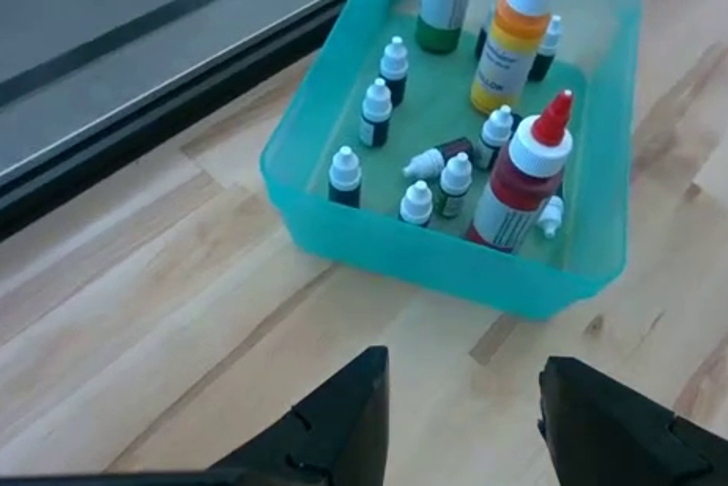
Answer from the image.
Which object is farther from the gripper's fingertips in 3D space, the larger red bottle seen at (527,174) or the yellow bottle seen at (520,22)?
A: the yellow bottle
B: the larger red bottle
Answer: A
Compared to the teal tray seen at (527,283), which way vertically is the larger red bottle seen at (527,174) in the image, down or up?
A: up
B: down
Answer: A
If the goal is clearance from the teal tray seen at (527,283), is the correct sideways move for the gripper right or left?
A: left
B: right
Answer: A
